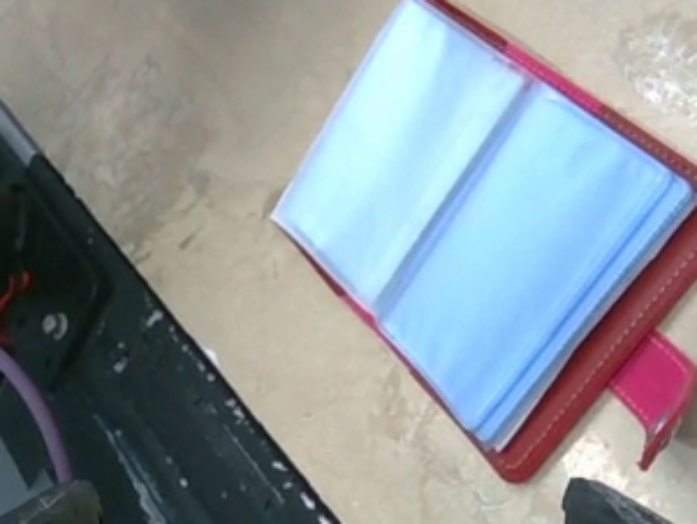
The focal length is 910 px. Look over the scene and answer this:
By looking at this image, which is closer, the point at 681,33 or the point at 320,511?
the point at 681,33

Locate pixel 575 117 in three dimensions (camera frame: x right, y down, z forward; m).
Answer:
(0.067, -0.042, 0.280)

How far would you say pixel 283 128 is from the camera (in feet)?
1.27

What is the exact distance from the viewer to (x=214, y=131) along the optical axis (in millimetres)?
419

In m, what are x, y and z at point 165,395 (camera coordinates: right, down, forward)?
(-0.081, 0.059, 0.399)

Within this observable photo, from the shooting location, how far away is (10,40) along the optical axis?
0.59 m

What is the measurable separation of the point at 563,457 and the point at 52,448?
27.7 cm

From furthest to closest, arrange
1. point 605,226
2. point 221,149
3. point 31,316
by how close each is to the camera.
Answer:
1. point 31,316
2. point 221,149
3. point 605,226

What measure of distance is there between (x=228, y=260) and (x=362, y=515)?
5.23 inches

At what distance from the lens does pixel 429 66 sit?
32.1cm

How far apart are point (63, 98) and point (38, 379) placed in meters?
0.16

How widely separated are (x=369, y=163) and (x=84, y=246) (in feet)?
0.66

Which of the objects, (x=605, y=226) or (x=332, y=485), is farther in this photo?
(x=332, y=485)

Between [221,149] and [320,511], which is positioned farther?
[221,149]

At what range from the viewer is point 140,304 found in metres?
0.43

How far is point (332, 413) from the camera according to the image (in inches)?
13.13

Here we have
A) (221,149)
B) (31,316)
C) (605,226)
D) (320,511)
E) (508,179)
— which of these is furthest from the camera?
(31,316)

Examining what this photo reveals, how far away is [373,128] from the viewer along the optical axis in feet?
1.09

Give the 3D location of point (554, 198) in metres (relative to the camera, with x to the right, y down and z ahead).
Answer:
(0.061, -0.018, 0.277)

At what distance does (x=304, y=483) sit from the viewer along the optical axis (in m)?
0.33

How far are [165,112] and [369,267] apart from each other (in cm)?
17.5

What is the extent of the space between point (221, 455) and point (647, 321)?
18.7 cm

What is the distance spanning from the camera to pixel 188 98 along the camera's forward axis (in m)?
0.44
